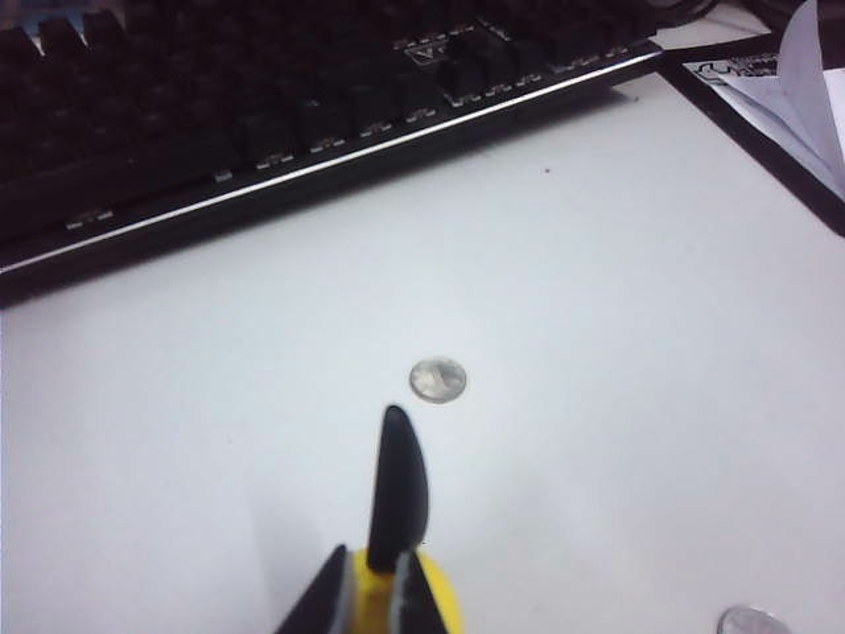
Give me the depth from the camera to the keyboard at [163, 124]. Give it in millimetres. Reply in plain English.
Along the camera's viewing axis, the keyboard at [163, 124] is 228 millimetres out.
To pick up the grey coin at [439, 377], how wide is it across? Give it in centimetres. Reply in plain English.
The grey coin at [439, 377] is roughly 1.8 centimetres across.
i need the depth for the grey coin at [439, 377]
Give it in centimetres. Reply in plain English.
The estimated depth of the grey coin at [439, 377] from the camera is 20.0 centimetres.
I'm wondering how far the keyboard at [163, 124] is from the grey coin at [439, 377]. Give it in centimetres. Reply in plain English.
In the real scene, the grey coin at [439, 377] and the keyboard at [163, 124] are separated by 14.3 centimetres, point to point.
